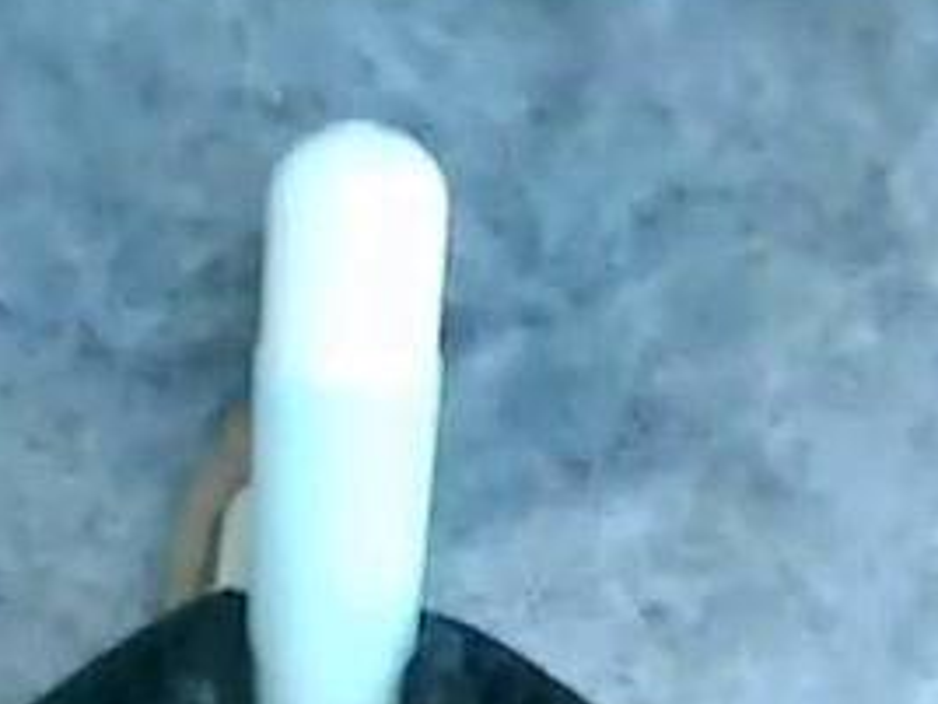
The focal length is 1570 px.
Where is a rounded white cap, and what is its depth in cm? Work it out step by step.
Location: (362, 204)
Opposite edges: (346, 376), (364, 124)
Span in the image = sqrt((364 - 346)^2 + (376 - 124)^2) = 253 px
Physical span: about 1.7 cm
Distance from the camera = focal length * physical span / span in the image = 1570 * 1.7 / 253 = 10.5 cm
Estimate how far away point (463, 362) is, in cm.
11.6
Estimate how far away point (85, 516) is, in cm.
12.5
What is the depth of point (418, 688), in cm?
11.4
